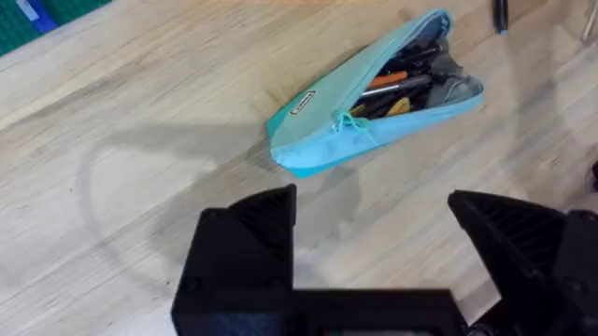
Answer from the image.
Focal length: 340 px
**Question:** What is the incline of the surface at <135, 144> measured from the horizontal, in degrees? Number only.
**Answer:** 0

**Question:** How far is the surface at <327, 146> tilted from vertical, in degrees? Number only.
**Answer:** 24

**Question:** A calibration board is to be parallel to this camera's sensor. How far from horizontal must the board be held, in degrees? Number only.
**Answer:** 15

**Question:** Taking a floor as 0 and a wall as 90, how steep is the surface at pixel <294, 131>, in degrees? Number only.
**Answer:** 67

